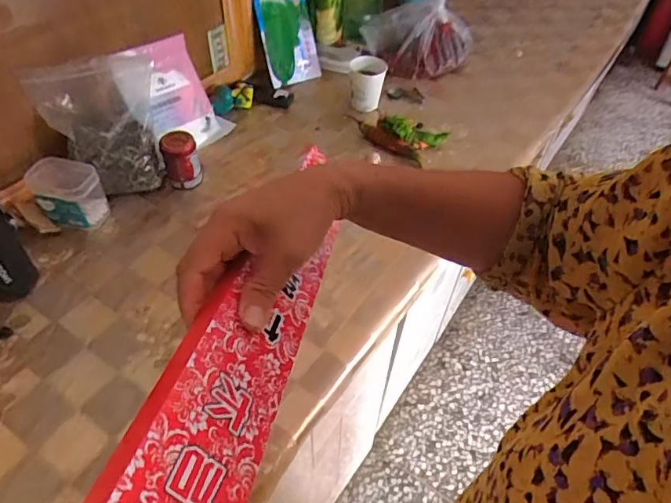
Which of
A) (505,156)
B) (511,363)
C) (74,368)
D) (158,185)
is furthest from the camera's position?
(511,363)

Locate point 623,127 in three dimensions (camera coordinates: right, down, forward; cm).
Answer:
(146.4, -63.0, 251.1)

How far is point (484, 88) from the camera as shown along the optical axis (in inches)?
43.16

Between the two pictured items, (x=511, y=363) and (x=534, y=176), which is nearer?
(x=534, y=176)

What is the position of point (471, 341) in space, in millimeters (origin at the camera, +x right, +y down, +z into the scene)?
(416, 277, 1518)

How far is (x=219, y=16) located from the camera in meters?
0.841

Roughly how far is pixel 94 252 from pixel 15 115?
19.7 cm

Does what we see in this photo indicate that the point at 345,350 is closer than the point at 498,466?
No

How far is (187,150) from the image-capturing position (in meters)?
0.759

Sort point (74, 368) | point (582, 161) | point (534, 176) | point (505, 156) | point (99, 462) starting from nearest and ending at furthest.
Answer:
1. point (534, 176)
2. point (99, 462)
3. point (74, 368)
4. point (505, 156)
5. point (582, 161)

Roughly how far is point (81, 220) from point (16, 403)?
0.261m

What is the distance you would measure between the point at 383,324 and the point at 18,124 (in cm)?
54.4

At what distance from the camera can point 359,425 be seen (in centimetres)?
131.7

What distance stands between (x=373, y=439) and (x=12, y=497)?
3.053 feet

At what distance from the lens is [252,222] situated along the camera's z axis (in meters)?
0.311

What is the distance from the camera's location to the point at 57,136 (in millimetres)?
691

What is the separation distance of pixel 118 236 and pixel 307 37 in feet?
1.794

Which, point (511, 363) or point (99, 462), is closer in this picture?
point (99, 462)

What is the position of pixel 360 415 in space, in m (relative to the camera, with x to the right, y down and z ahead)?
(0.068, 0.436, 1.329)

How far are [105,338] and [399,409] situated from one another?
35.94 inches

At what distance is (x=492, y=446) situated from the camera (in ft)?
4.267

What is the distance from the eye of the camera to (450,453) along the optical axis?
1.281m

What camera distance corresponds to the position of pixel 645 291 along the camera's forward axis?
0.912ft
